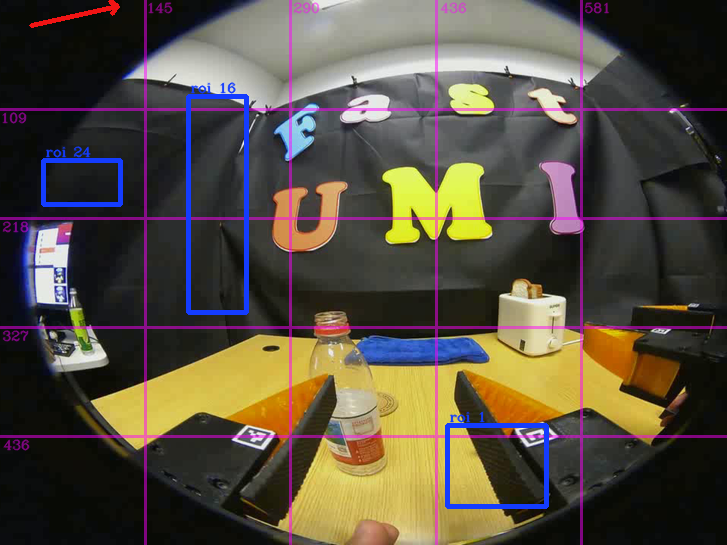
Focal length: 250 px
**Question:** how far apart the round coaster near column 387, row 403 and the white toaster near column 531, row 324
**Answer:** ~14.0 in

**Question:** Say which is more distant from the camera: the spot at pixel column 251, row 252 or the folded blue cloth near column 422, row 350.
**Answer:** The spot at pixel column 251, row 252

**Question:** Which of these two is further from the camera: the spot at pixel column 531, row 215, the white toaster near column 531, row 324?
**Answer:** The spot at pixel column 531, row 215

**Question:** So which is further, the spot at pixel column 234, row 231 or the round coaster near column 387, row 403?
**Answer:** The spot at pixel column 234, row 231

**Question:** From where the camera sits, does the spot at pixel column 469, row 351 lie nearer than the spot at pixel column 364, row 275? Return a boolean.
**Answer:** True

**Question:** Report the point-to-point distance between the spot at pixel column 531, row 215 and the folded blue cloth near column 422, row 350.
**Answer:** ~22.7 in

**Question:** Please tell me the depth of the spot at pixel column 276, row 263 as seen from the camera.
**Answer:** ~31.7 in

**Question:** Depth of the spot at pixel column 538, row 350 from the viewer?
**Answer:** ~15.6 in

